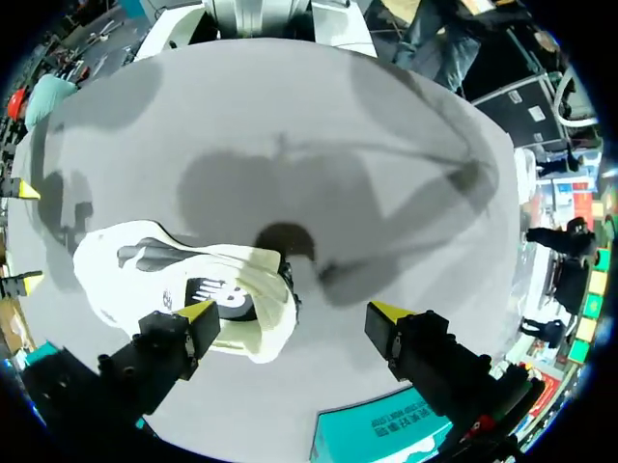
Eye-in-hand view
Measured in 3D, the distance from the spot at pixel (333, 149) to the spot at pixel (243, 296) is 0.192 m.
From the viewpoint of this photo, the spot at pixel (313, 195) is 0.231 m away.
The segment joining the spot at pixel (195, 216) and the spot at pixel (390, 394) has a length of 0.458 m.
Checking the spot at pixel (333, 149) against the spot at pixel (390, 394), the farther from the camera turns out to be the spot at pixel (390, 394).
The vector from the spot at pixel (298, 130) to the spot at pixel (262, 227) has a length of 0.122 m.
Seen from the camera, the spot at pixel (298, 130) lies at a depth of 0.223 m.
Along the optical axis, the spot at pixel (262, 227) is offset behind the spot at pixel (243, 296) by 0.040 m.
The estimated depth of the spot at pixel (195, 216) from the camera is 0.210 m.
